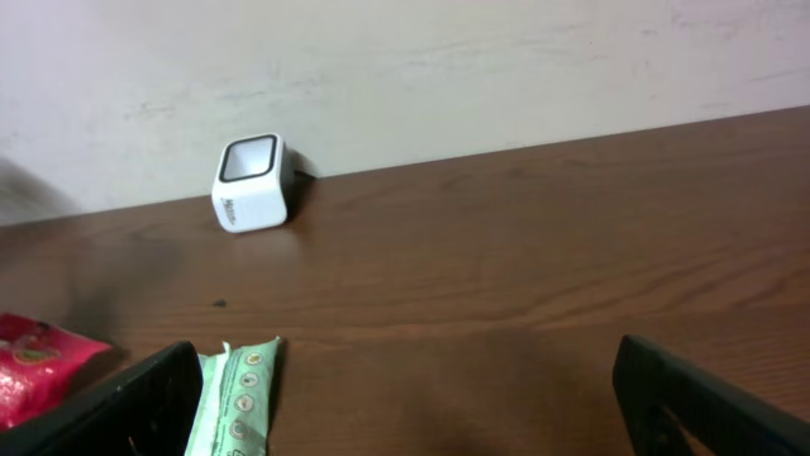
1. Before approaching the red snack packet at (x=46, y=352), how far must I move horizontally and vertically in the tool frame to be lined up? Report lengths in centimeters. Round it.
29 cm left, then 16 cm down.
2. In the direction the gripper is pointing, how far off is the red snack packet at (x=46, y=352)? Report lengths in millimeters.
About 180 mm.
